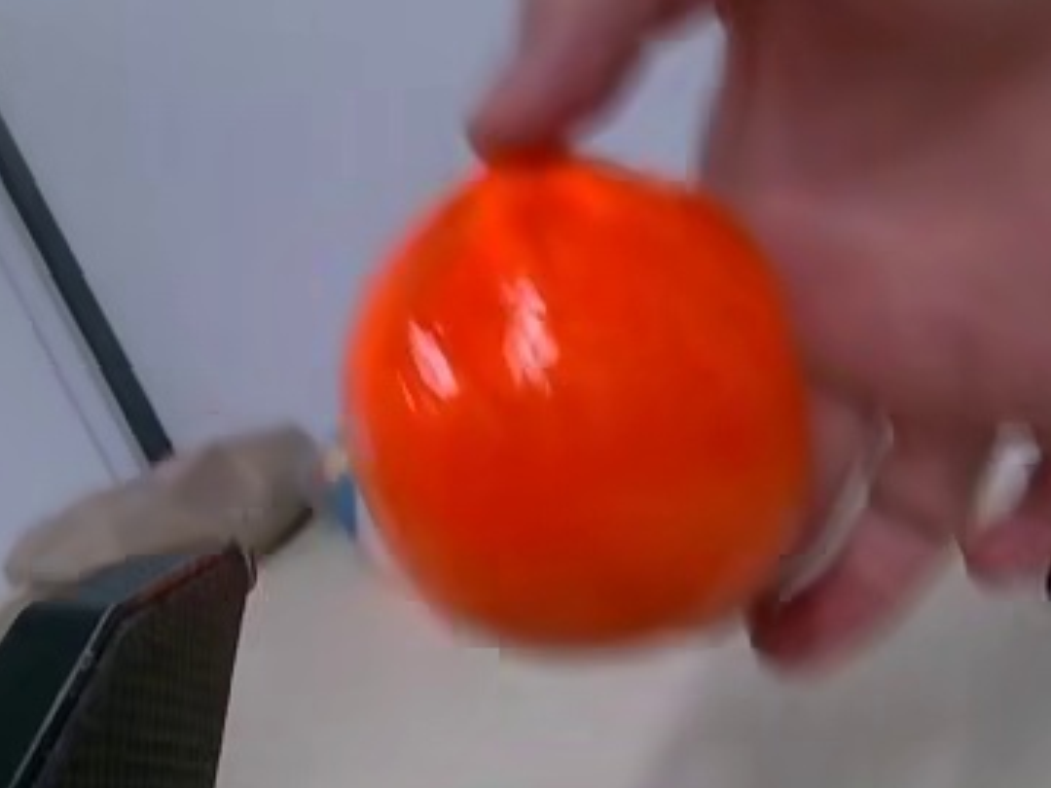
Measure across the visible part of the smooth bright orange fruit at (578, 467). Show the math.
Real size ≈ 6.0 cm
Endpoints: (578, 153), (578, 649)
Apparent size = 649 − 153 = 496 px
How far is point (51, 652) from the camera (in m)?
0.073
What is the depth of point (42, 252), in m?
0.955
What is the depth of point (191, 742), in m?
0.085
